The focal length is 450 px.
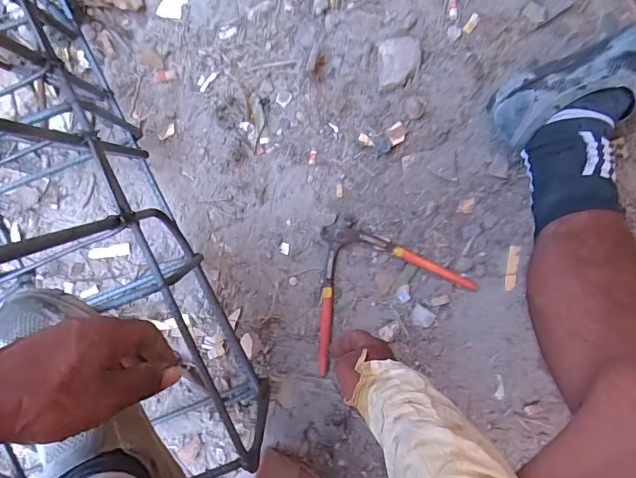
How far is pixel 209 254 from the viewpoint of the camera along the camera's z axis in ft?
2.051

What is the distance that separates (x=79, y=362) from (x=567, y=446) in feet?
1.083

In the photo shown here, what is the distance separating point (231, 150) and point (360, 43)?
0.734 feet

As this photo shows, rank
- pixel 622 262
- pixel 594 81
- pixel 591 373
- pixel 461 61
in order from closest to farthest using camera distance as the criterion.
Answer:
pixel 591 373 → pixel 622 262 → pixel 594 81 → pixel 461 61

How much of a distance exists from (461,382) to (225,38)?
567mm

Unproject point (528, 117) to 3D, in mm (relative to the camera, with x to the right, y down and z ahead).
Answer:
(246, -141, 527)

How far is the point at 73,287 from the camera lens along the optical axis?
623mm

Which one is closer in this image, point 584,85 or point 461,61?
point 584,85

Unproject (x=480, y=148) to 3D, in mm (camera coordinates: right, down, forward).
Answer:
(217, -120, 602)

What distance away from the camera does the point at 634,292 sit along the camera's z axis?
0.370 metres

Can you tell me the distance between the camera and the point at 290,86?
60.9 cm

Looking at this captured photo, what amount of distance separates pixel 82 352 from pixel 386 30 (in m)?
0.524

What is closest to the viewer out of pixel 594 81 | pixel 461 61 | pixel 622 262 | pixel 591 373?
pixel 591 373

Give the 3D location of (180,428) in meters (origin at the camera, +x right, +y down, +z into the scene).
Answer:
(-0.190, 0.261, 0.622)

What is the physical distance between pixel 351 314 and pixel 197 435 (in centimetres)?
27.1

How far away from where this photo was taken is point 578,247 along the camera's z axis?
1.367 feet

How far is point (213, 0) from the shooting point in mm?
611

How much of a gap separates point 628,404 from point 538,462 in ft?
0.246

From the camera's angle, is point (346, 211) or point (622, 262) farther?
point (346, 211)

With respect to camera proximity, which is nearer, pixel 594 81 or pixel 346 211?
pixel 594 81

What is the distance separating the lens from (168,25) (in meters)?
0.613

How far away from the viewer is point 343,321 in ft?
2.044

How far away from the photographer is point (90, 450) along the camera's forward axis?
35.2 centimetres
